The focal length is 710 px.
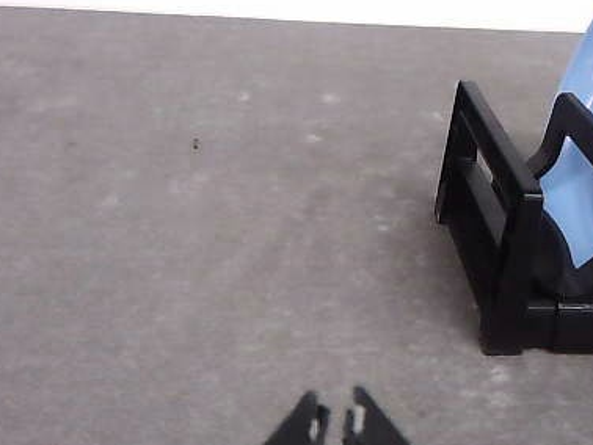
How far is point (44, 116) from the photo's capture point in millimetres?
492

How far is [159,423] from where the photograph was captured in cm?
26.6

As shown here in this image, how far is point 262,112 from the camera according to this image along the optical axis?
518 mm

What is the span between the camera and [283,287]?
1.115 feet

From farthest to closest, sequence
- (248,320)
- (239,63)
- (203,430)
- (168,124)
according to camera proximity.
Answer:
(239,63), (168,124), (248,320), (203,430)

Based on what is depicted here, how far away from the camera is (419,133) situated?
19.57 inches

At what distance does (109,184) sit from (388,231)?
6.42 inches

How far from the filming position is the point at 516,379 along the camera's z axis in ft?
0.956

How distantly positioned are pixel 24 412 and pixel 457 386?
16.7 centimetres

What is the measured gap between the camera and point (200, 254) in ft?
1.184

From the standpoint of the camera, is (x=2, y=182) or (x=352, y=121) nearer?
(x=2, y=182)

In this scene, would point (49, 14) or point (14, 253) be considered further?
point (49, 14)

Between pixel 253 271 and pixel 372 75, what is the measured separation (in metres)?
0.293

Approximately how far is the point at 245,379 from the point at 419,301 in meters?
0.096

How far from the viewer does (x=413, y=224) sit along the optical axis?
0.394 metres

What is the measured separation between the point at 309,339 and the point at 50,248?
14.2 cm

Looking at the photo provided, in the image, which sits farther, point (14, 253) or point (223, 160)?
point (223, 160)

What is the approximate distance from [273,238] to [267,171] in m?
0.077

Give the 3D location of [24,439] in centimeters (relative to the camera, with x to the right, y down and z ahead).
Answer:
(-9.6, 7.7, 25.8)

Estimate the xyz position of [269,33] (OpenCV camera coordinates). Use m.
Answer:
(-0.025, -0.176, 0.672)

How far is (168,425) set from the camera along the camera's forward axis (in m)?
0.265

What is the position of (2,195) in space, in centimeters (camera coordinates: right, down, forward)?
(-16.1, -1.5, 40.3)

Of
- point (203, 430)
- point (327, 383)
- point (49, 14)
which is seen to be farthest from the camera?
point (49, 14)
